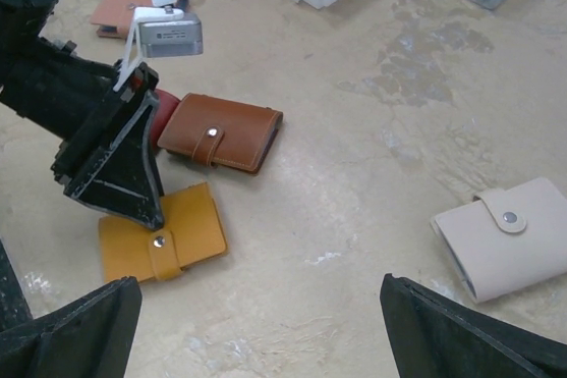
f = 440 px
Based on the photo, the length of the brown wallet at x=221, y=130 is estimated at 0.106 meters.
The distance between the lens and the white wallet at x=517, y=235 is 0.339 meters.
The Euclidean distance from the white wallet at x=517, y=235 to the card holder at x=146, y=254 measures 0.298 meters.
